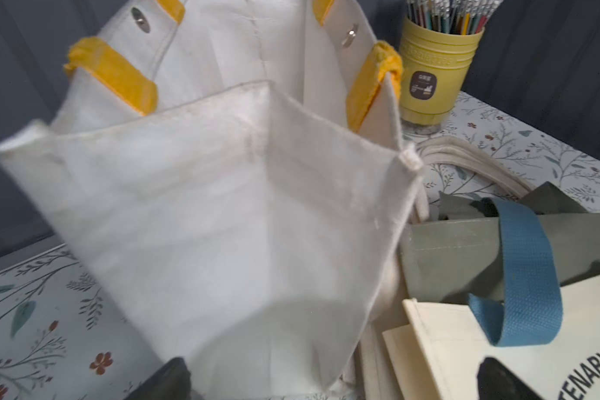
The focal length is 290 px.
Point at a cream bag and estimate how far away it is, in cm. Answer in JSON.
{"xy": [200, 171], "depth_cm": 10.8}
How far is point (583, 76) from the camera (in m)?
0.52
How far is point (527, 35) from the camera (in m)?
0.56
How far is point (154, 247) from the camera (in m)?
0.12
